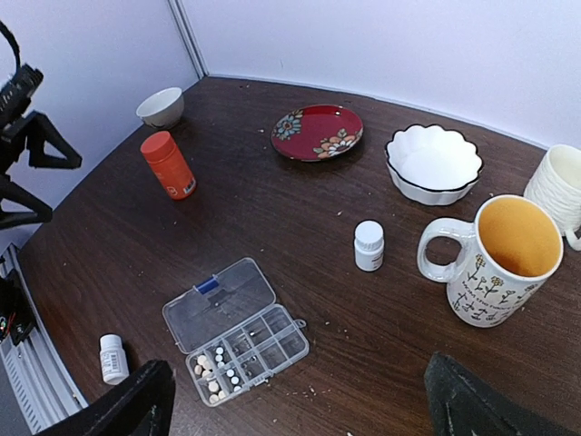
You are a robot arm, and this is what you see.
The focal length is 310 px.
How far does the camera sit from pixel (60, 327)? Tell me briefly.
About 368 mm.
How far does the camera sit from pixel (93, 304)? Tell me briefly.
About 386 mm.
How far does the camera sit from pixel (456, 113)? Tell me briefly.
About 513 mm.
How far does the camera sit from pixel (106, 275)? Tell me briefly.
About 417 mm.
How far does the camera sit from pixel (33, 200)? Tell me briefly.
About 205 mm.
How far does the camera sit from pixel (285, 113)? Tell me briefly.
About 590 mm.
How far do you reckon pixel (93, 304) is from pixel (456, 113)? Answer in a sentence.
They're about 712 mm apart.
